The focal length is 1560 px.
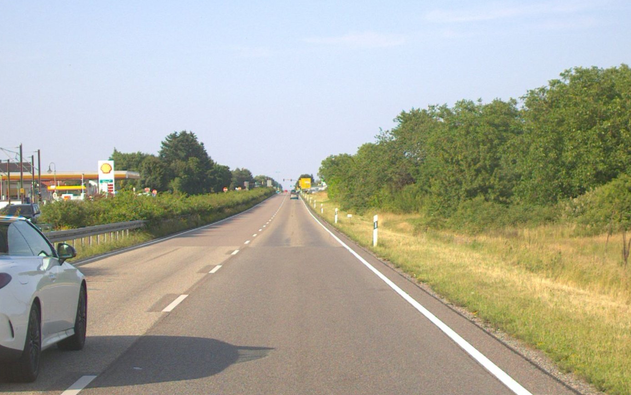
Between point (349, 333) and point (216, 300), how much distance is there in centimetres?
609

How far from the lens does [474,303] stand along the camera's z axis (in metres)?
23.5

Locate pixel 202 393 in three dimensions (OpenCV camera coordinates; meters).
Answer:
(-0.89, 1.53, 12.21)

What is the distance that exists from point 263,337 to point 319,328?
154 centimetres

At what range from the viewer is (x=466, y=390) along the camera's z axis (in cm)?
1242

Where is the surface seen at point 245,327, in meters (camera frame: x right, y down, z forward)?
(-0.83, 1.53, 18.39)

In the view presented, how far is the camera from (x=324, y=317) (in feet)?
65.3

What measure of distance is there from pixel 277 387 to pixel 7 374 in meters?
2.26

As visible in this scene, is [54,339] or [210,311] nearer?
[54,339]

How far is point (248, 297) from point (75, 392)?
39.6 feet

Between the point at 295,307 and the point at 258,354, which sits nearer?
the point at 258,354

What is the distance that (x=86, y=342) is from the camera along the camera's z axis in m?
16.0

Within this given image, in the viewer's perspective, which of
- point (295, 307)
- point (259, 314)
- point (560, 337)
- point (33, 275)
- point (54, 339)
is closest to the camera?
point (33, 275)

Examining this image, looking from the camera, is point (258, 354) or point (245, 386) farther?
point (258, 354)

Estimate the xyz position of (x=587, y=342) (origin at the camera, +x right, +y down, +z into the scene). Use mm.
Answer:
(2918, 1549, 16707)

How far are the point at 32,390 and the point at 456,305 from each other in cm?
1099

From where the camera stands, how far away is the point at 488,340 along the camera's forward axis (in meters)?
16.8

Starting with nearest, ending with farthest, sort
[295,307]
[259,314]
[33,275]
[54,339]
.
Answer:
1. [33,275]
2. [54,339]
3. [259,314]
4. [295,307]

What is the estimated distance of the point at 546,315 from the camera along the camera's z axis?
2081cm

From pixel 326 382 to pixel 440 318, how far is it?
6.96 metres

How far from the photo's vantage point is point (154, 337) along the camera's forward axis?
671 inches

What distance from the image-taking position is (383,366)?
46.6 ft

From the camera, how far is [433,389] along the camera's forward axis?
1254cm
